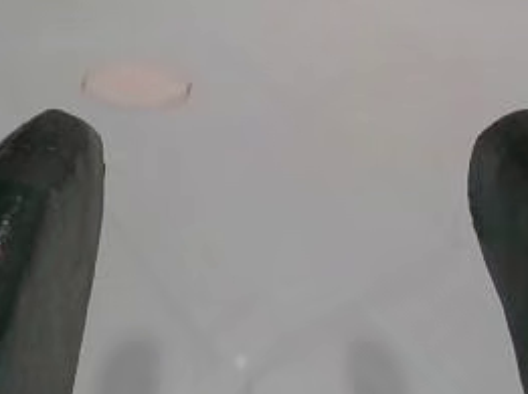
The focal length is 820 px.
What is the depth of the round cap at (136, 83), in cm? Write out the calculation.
Actual size ≈ 4.8 cm
Endpoints: (84, 80), (190, 88)
Size in pixels = √((190 − 84)² + (88 − 80)²) = 106 px
Depth = focal length × actual size / size in pixels = 820 × 4.8 / 106 = 37.1 cm
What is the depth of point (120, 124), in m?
0.332
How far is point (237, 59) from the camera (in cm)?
40.5
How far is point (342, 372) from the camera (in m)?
0.212
